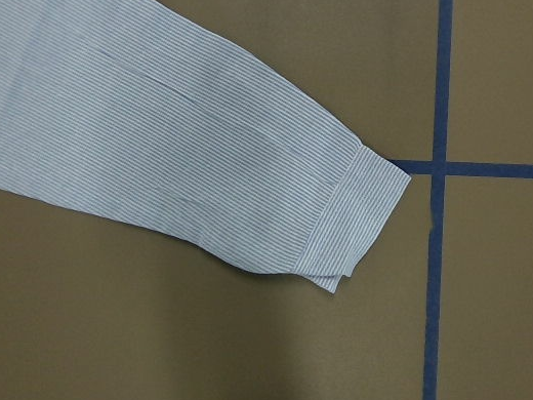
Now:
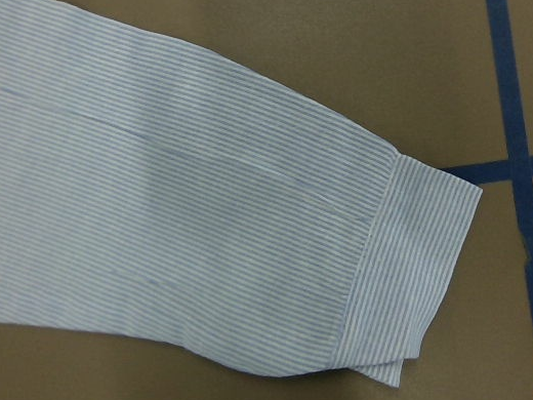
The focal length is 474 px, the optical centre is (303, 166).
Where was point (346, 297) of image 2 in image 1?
[311, 231]
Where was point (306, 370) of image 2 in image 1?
[277, 271]
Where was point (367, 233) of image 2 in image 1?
[332, 192]
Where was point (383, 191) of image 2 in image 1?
[347, 167]
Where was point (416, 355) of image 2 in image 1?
[349, 275]
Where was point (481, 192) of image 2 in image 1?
[410, 179]
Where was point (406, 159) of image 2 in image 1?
[365, 149]
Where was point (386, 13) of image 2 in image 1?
[371, 49]
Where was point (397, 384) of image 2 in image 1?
[333, 291]
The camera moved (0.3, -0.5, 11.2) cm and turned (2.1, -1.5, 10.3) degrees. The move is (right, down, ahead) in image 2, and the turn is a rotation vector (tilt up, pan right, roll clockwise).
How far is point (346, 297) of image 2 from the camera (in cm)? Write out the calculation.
In image 1: (311, 231)
Lens distortion: small
Without the rotation = (311, 231) rotated by (-2.1, 1.5, -10.3) degrees = (337, 245)
Parallax in y = 245 - 297 = -52 px
Pixels from centre = 245 - 166 = 79 px
Depth = (focal length * move down - pixels from centre * move ahead) / parallax = (474 * (-0.5) - 79 * 11.2) / (-52) = (-237 - 884.8) / (-52) = -1121.8 / (-52) = 21.6 cm
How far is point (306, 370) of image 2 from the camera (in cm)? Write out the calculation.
In image 1: (277, 271)
Lens distortion: small
Without the rotation = (277, 271) rotated by (-2.1, 1.5, -10.3) degrees = (310, 291)
Parallax in y = 291 - 370 = -79 px
Pixels from centre = 291 - 166 = 125 px
Depth = (focal length * move down - pixels from centre * move ahead) / parallax = (474 * (-0.5) - 125 * 11.2) / (-79) = (-237 - 1400) / (-79) = -1637 / (-79) = 20.7 cm
